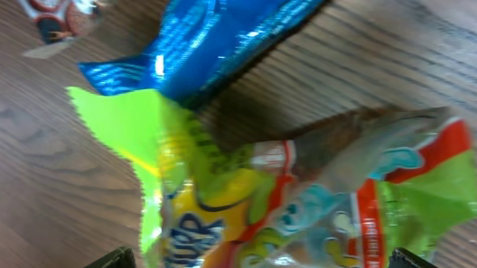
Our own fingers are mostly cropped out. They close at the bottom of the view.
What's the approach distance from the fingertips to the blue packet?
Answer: 49 mm
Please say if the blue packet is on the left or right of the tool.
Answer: left
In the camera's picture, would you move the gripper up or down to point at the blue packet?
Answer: up
